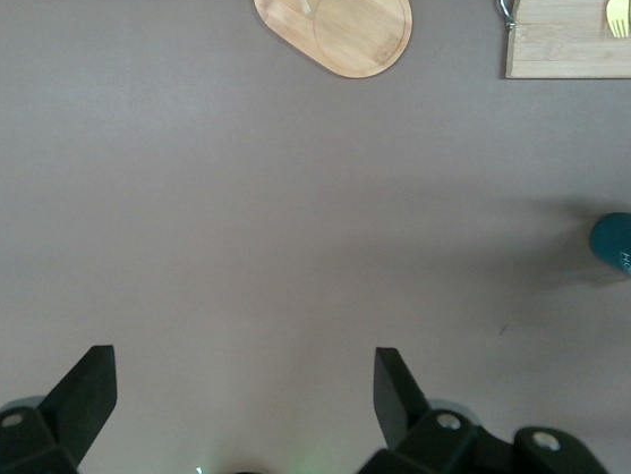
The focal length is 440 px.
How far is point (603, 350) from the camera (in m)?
0.644
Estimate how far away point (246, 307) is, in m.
0.655
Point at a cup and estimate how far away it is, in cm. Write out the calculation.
Pixel: (614, 245)
Edges: (610, 213), (610, 265)
Size in pixels = 265 − 213 = 52 px
Actual size ≈ 7.2 cm
Distance = focal length × actual size ÷ size in pixels = 440 × 7.2 ÷ 52 = 60.9 cm
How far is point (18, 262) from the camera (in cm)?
65.8
